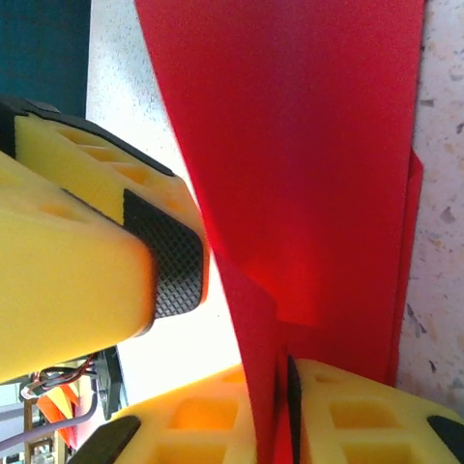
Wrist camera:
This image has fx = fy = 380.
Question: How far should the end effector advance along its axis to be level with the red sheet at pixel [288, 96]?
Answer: I'd say 1.1 inches.

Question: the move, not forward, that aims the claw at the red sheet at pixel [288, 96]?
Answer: Translate 0.1 inches right and 2.4 inches up.

